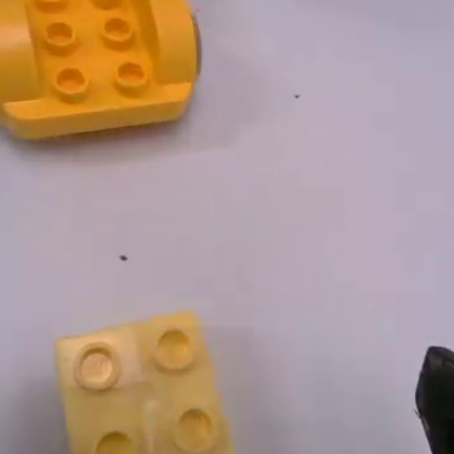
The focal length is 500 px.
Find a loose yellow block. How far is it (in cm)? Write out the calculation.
Position in the image: (150, 406)
Opposite edges: (68, 434), (219, 400)
Apparent size = √((219 − 68)² + (434 − 400)²) = 155 px
Real size ≈ 3.1 cm
Distance = focal length × real size / apparent size = 500 × 3.1 / 155 = 10.0 cm
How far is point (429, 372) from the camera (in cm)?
9.0
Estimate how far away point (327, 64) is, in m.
0.18
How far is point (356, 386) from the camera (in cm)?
13.1
